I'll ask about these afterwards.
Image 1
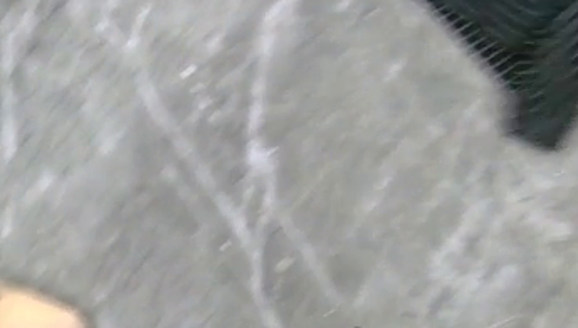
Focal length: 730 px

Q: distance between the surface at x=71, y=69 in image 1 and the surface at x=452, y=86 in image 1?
roughly 195 millimetres
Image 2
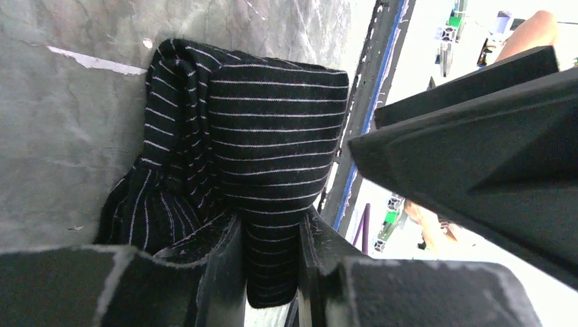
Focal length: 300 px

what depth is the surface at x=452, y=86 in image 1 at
Close to 364 millimetres.
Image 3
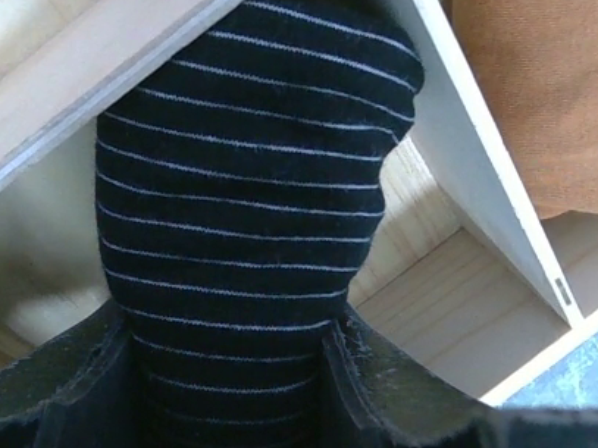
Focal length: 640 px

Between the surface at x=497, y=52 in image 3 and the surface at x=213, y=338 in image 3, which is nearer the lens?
The closer one is the surface at x=213, y=338 in image 3.
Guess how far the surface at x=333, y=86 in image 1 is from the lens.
369 millimetres or so.
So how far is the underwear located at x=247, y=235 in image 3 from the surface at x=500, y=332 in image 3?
approx 85 millimetres
